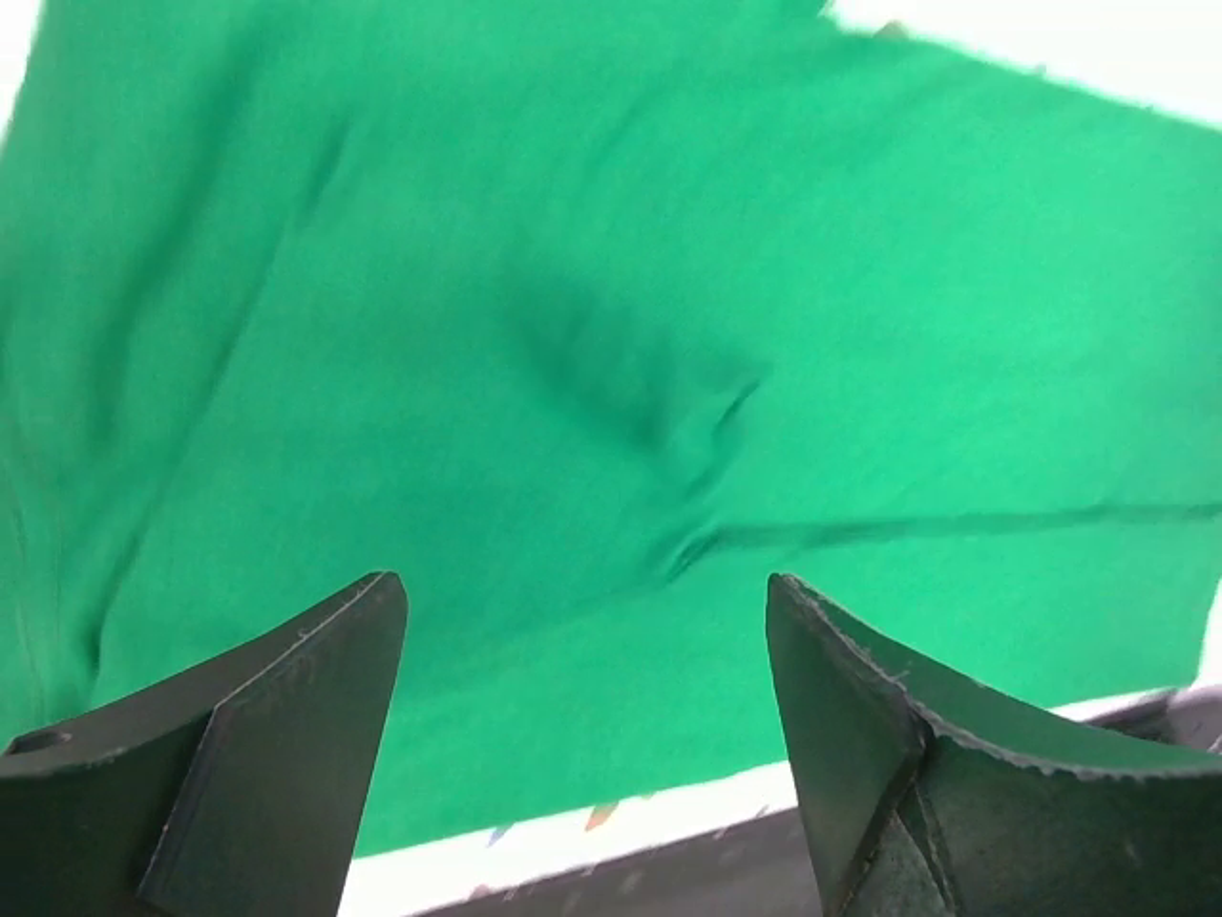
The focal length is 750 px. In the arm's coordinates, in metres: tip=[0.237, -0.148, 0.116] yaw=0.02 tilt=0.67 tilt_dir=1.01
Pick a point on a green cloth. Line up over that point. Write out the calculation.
Green cloth: at (573, 287)
Going straight down, the gripper lands at: (465, 452)
Offset right in the image ≈ 0.038 m
Offset up in the image ≈ 0.051 m
Image right, in the arm's axes = (cos(yaw), sin(yaw)) = (cos(0.02), sin(0.02)) = (1.000, 0.020)
Image up, in the arm's axes = (-sin(yaw), cos(yaw)) = (-0.020, 1.000)
Move = offset right * image right + offset up * image up = 0.038 * (1.000, 0.020) + 0.051 * (-0.020, 1.000) = (0.037, 0.052) m
Target = tip + move = (0.237, -0.148) + (0.037, 0.052) = (0.274, -0.096) m
Distance to move = sqrt(0.037^2 + 0.052^2) = 0.064 m
Lined up before moving (within 0.02 m)? 0.064 >= 0.02, so no
